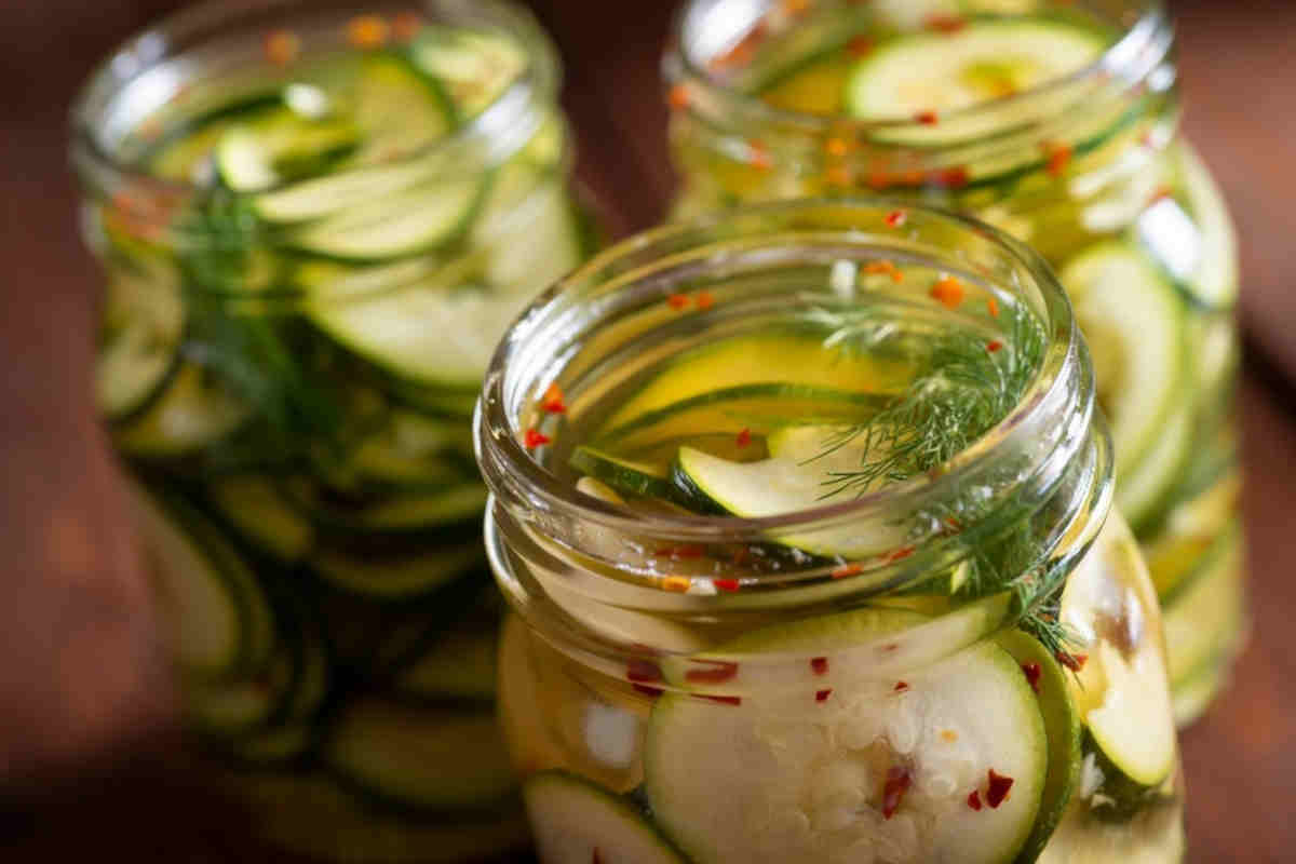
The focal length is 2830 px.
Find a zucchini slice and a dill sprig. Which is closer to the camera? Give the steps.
Zucchini slice: at (1132, 355), depth: about 42.6 cm
Dill sprig: at (931, 395), depth: about 36.1 cm
Depths: 36.1 < 42.6
Answer: dill sprig
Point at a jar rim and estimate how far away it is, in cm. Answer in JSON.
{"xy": [712, 528], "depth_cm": 33.1}
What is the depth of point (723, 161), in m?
0.444
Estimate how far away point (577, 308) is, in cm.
38.8
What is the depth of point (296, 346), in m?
0.443
